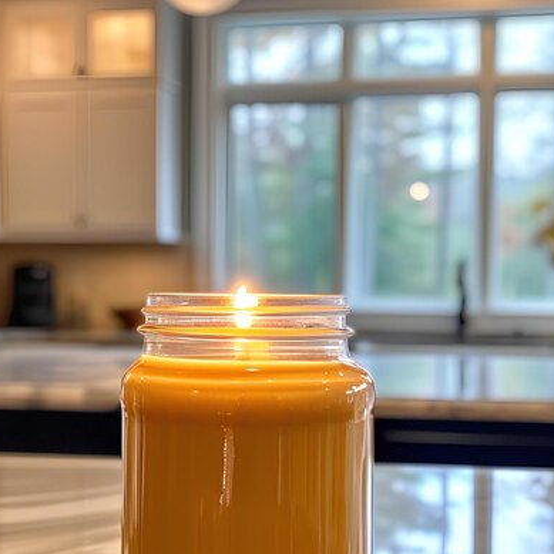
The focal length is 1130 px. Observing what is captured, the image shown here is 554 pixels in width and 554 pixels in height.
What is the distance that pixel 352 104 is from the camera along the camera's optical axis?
548 cm

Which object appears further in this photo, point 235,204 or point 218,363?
point 235,204

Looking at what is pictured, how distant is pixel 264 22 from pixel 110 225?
3.96ft

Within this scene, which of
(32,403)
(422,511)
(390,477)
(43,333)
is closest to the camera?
(422,511)

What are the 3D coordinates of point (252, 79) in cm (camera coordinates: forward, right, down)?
(554, -12, -96)

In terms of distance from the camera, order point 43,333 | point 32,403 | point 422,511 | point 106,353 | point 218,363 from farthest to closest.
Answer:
point 43,333 > point 106,353 > point 32,403 > point 422,511 > point 218,363

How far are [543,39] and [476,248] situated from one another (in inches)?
39.3

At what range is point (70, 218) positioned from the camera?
5313 mm

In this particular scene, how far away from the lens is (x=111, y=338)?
16.3ft

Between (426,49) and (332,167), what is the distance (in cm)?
70

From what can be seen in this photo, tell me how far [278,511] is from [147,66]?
4840 mm

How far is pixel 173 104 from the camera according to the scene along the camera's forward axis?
5.35 m

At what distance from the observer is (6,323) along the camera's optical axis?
567cm

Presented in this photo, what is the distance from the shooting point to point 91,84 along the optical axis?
527 centimetres

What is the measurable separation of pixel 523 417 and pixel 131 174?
11.6 ft

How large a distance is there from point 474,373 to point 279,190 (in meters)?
3.24

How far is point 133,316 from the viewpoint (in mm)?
5323

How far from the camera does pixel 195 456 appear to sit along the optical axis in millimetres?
571

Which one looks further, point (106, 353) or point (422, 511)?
point (106, 353)

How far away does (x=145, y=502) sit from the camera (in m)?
0.58

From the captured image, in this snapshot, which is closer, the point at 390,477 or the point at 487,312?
the point at 390,477

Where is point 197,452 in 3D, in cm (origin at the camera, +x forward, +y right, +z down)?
(57, -4, 9)

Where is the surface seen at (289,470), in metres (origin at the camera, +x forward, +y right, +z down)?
(0.57, 0.01, 0.10)
